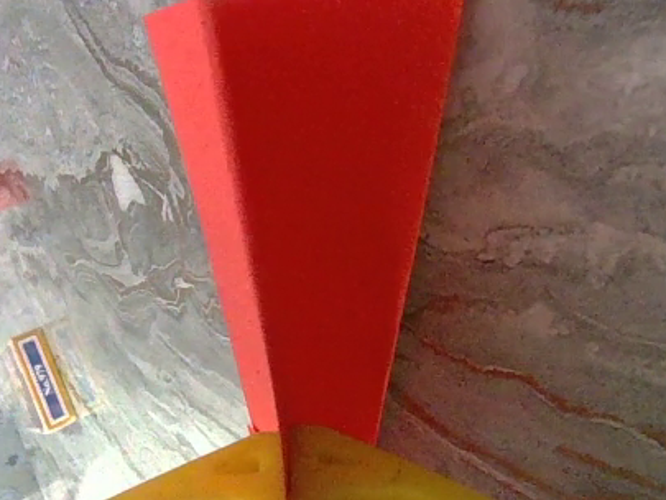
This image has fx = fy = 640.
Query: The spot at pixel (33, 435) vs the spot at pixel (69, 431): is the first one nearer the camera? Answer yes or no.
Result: no
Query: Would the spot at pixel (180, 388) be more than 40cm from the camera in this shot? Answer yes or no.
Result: no
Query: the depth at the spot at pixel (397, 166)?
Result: The distance from the camera to the spot at pixel (397, 166) comes out to 9.2cm.
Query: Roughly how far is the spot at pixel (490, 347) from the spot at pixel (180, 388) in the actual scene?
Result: Measured in 3D, the distance from the spot at pixel (490, 347) to the spot at pixel (180, 388) is 14.2cm.
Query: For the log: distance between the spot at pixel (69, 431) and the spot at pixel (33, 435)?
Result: Between the spot at pixel (69, 431) and the spot at pixel (33, 435), the distance is 18.5cm.
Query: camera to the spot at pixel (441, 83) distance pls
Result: The camera sees the spot at pixel (441, 83) at a depth of 8.7cm.
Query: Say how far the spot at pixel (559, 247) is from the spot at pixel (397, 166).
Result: Straight-line distance, the spot at pixel (559, 247) to the spot at pixel (397, 166): 2.4cm.
